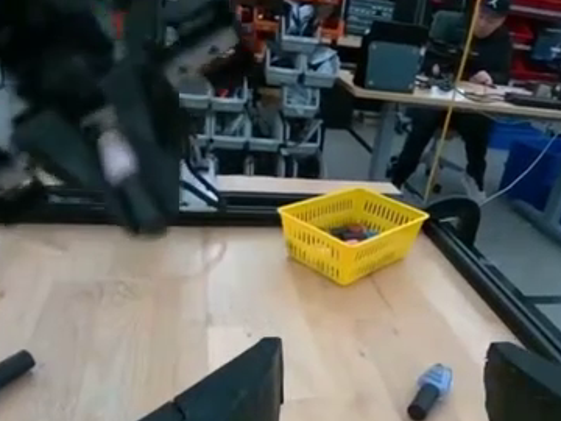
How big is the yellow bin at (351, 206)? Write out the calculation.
True size ≈ 17.5 cm
Edge pixels: (288, 253), (425, 213)
Size in pixels = √((425 - 288)² + (253 - 213)²) = 143 px
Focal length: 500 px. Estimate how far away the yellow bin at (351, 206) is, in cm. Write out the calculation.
Depth = focal length · true size / size in pixels = 500 · 17.5 / 143 = 61.2 cm
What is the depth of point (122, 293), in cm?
47.8
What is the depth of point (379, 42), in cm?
215.3
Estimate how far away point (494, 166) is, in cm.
377.5
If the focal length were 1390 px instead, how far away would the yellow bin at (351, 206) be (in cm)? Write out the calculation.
Depth = focal length · true size / size in pixels = 1390 · 17.5 / 143 = 170.1 cm
